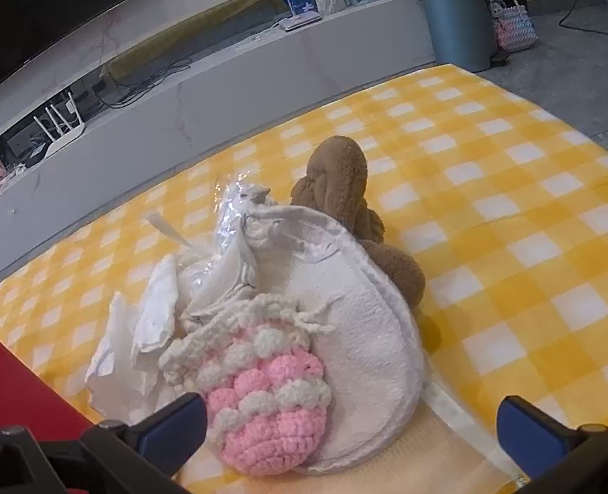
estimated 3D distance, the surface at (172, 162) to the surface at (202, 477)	1595 mm.
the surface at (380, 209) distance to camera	369 mm.
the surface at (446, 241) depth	316 mm.
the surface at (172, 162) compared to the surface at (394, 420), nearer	The surface at (394, 420).
